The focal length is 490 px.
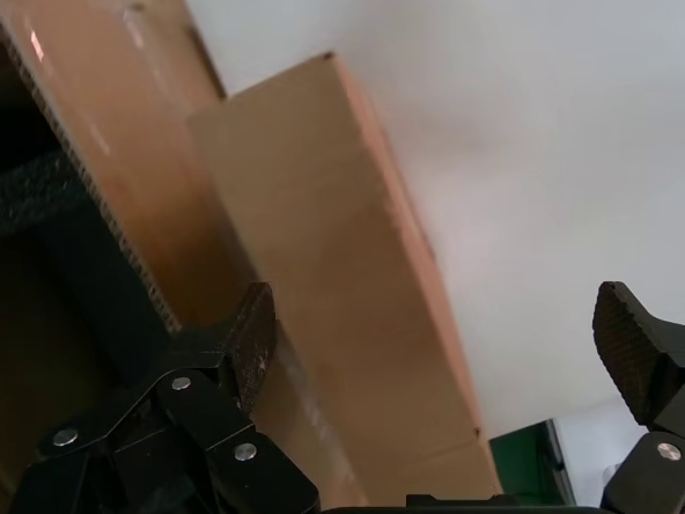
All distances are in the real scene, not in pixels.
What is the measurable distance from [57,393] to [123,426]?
46.1 centimetres

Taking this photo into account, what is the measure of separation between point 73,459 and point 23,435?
1.443 feet

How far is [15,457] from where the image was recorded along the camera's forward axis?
1.450ft

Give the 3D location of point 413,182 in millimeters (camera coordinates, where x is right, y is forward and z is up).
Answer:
(62, 417, 64)

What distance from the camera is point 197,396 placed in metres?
0.107

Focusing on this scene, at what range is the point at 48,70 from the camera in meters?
0.275

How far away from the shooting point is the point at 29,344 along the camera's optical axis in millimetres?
488

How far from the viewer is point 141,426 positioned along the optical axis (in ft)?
0.349

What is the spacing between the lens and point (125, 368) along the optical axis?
55.8 cm

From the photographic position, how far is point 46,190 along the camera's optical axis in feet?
1.344

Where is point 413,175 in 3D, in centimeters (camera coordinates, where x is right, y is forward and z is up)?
(6.1, 41.6, 6.9)

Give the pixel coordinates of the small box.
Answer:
(330,264)

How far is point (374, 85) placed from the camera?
1.327ft

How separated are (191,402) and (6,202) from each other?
0.387m

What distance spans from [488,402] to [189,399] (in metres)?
0.432
